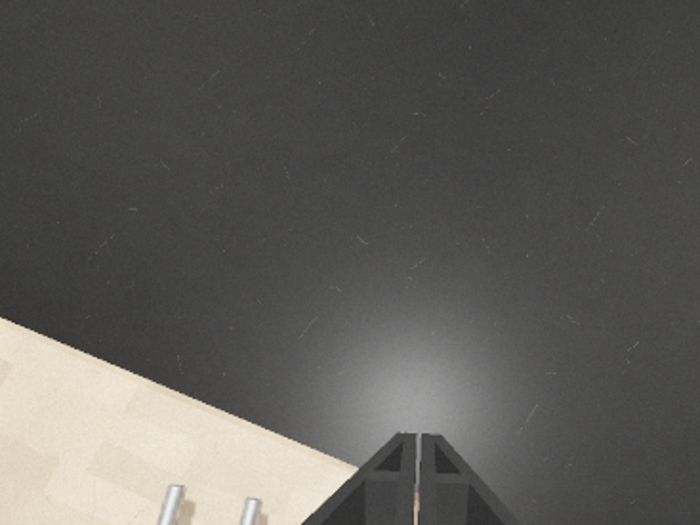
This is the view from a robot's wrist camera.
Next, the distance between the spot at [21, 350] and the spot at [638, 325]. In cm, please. 87.1 centimeters
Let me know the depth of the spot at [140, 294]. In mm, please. The depth is 915 millimeters.
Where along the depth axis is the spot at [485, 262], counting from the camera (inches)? The camera is 34.7 inches from the spot at [485, 262].
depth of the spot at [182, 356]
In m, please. The depth is 0.862 meters.
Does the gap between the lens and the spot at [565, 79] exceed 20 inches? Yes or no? yes
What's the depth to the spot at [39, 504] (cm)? Maybe 13.7 centimeters.
